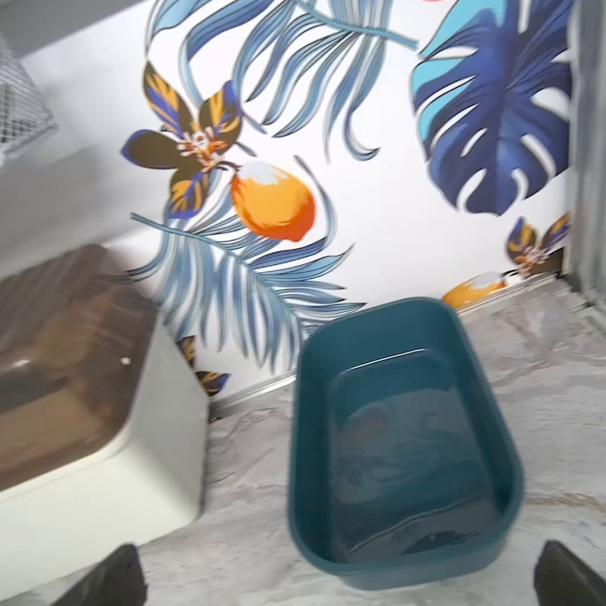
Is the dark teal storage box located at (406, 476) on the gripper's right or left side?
right

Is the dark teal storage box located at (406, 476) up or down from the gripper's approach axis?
down

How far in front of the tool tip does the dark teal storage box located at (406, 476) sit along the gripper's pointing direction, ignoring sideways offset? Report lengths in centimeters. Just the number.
20.4

